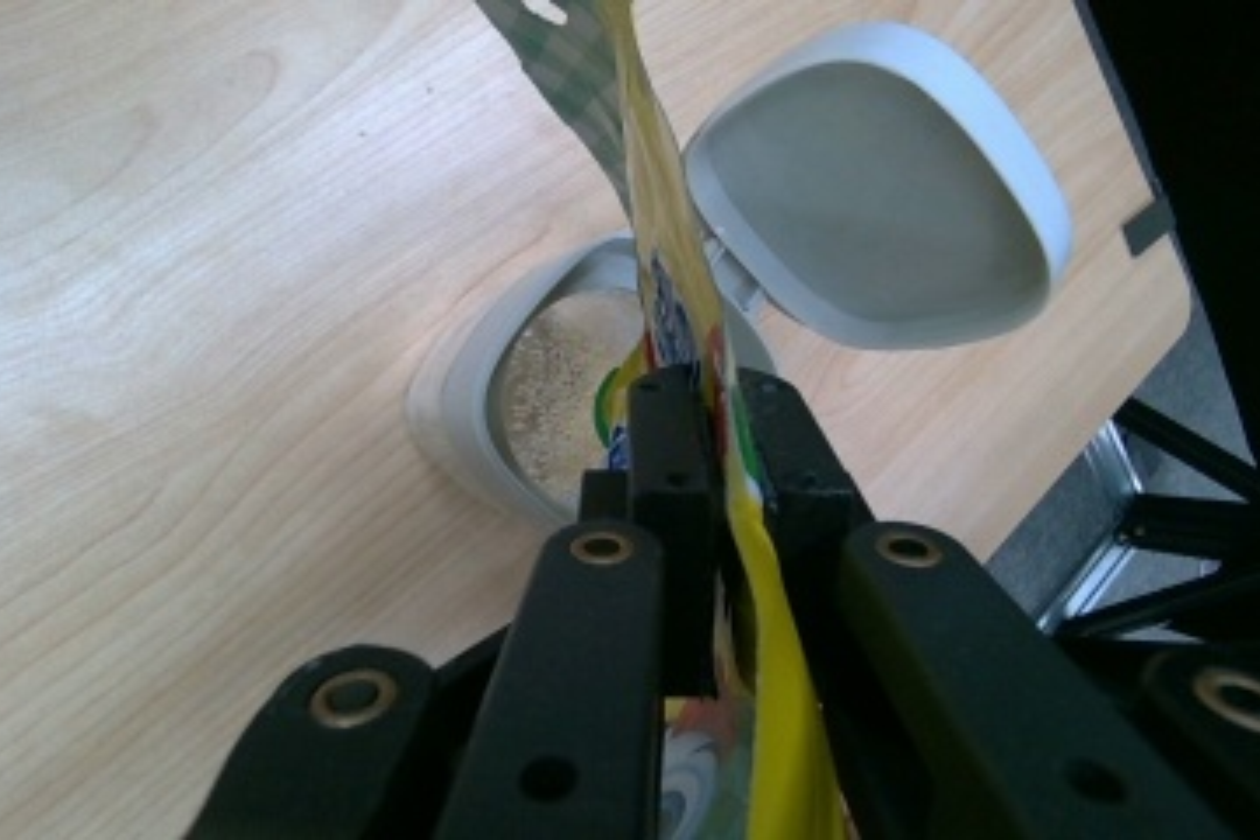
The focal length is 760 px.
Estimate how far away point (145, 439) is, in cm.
23.1
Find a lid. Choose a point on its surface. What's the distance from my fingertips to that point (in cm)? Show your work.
Where the fingertips would meet: at (697, 433), depth: about 11.2 cm
Lid: at (880, 197), depth: about 16.1 cm
Forward = object depth - fingertip depth = 16.1 - 11.2 = 4.9 cm
Right of the fingertips: about 4.3 cm
Down from the fingertips: about -4.9 cm
Total distance = sqrt(forward^2 + right^2 + down^2) = sqrt(4.9^2 + 4.3^2 + (-4.9)^2) = 8.2 cm
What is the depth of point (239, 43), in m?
0.24
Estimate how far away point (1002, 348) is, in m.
0.39
